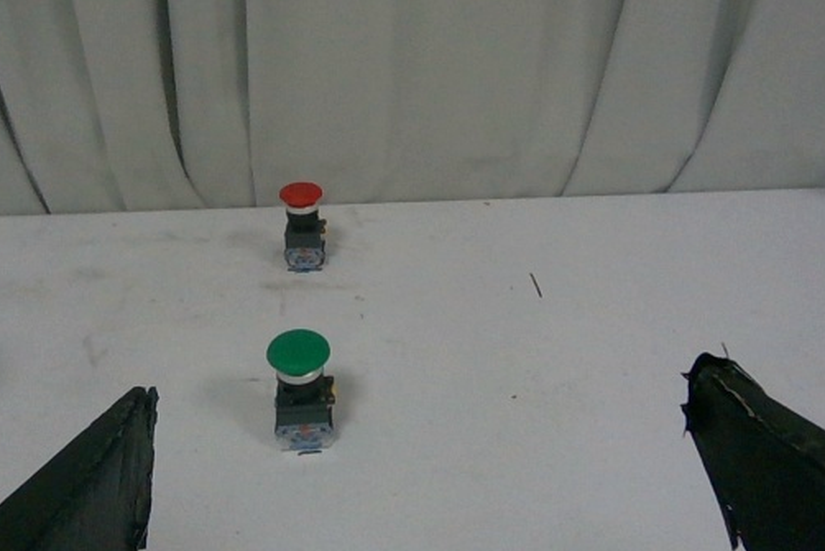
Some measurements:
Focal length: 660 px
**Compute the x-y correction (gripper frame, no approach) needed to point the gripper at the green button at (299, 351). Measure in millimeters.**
It's 35 millimeters to the left and 183 millimeters down in the gripper's frame.

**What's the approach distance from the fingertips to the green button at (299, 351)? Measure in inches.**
Roughly 9.1 inches ahead of the tips.

